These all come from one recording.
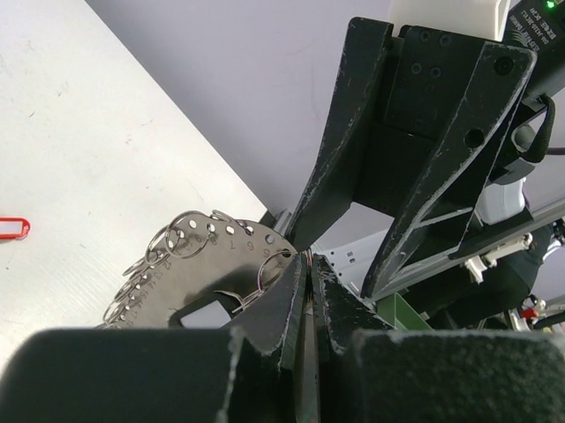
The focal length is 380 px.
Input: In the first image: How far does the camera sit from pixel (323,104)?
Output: 75.9 centimeters
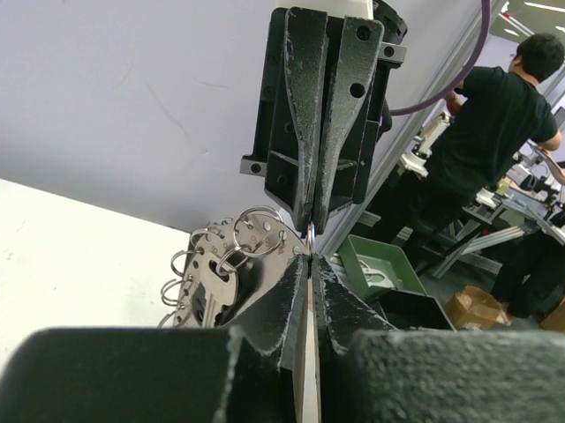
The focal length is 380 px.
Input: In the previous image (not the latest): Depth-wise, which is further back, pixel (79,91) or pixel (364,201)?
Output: pixel (79,91)
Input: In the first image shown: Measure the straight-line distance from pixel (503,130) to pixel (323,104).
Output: 61.2 centimeters
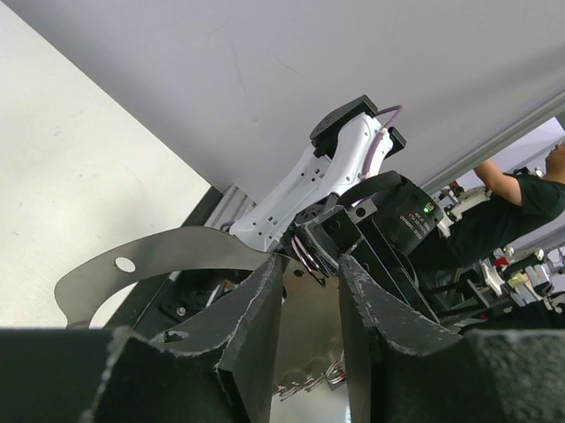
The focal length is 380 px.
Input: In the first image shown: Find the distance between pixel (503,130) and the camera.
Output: 17.3 centimeters
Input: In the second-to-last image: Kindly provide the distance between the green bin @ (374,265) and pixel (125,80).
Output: 73.2 centimeters
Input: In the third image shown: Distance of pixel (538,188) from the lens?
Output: 169.6 centimeters
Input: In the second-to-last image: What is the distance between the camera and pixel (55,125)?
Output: 73.6 centimeters
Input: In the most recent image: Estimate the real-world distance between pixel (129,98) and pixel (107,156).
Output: 21.1 centimeters
